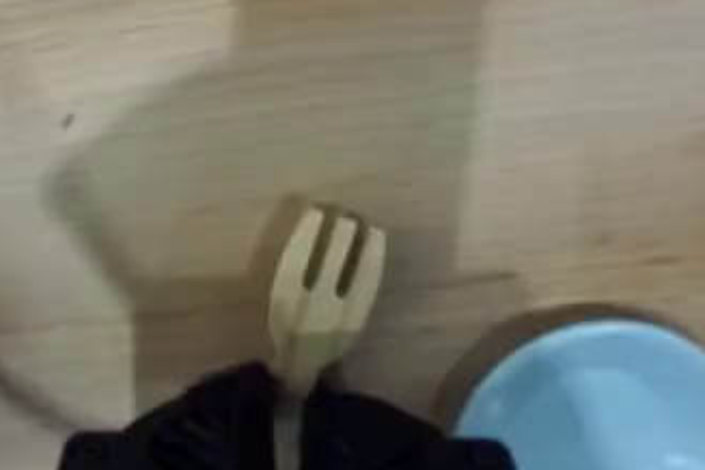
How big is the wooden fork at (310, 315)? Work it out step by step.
Physical size ≈ 4.7 cm
Edge pixels: (282, 380), (355, 216)
Apparent size = √((355 − 282)² + (380 − 216)²) = 180 px
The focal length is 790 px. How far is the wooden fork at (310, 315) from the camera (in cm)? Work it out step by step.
Distance from the camera = focal length × physical size ÷ apparent size = 790 × 4.7 ÷ 180 = 20.6 cm
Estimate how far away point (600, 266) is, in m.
0.207
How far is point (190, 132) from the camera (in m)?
0.193
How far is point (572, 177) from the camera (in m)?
0.199
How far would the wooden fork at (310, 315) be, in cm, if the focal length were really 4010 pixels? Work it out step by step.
Distance from the camera = focal length × physical size ÷ apparent size = 4010 × 4.7 ÷ 180 = 104.7 cm
